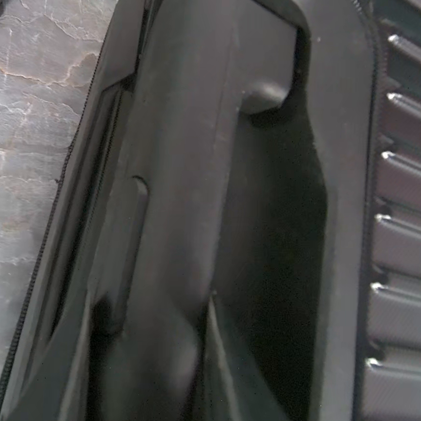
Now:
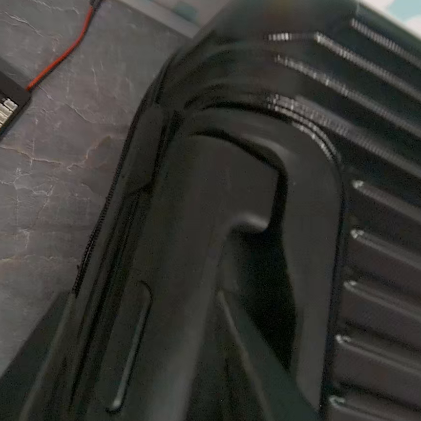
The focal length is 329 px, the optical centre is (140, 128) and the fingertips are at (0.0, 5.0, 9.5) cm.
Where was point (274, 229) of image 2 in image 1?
[294, 99]
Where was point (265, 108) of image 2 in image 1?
out of view
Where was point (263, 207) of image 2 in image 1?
[279, 74]
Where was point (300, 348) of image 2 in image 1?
[334, 234]
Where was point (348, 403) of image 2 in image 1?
[392, 289]
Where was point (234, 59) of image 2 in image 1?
out of view
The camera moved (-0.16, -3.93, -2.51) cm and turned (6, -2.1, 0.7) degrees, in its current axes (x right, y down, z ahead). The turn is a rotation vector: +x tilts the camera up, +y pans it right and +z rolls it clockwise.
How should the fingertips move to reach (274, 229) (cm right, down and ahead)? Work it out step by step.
Match in image 1: (294, 99)
Lens distortion: small, but non-square pixels can throw off triangulation
Depth by eye ≈ 13.3 cm
Right of the camera ≈ 5.4 cm
Down from the camera ≈ 3.8 cm
From the fingertips = (right, down, depth) − fingertips = (5.4, 3.8, 13.3) − (0.0, 5.0, 9.5) = (5.4, -1.2, 3.8) cm
Would closing now pinch that exact spot? no
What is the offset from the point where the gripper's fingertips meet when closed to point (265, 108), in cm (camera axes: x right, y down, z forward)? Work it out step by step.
Match in image 1: out of view, so can't triangulate
Depth by eye ≈ 14.6 cm
Right of the camera = (x − centre x) × depth / focal length = (265 − 140) × 14.6 / 329 = 5.5 cm
Down from the camera = (y − centre y) × depth / focal length = (108 − 128) × 14.6 / 329 = -0.9 cm
From the fingertips = (right, down, depth) − fingertips = (5.5, -0.9, 14.6) − (0.0, 5.0, 9.5) = (5.5, -5.9, 5.1) cm
Would closing now pinch that exact spot? no
